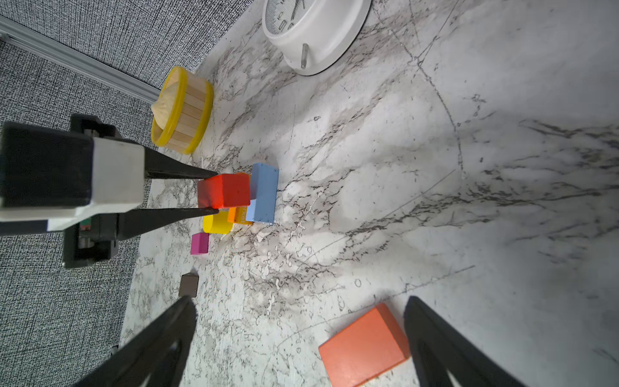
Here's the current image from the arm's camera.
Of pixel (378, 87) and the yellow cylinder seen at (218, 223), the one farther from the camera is the yellow cylinder seen at (218, 223).
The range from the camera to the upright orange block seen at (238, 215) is 0.257 meters.
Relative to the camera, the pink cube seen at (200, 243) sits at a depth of 0.333 meters.
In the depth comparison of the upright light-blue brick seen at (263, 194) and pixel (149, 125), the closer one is the upright light-blue brick seen at (263, 194).
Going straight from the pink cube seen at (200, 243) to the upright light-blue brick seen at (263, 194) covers 0.166 meters.
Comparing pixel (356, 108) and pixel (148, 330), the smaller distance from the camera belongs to pixel (148, 330).
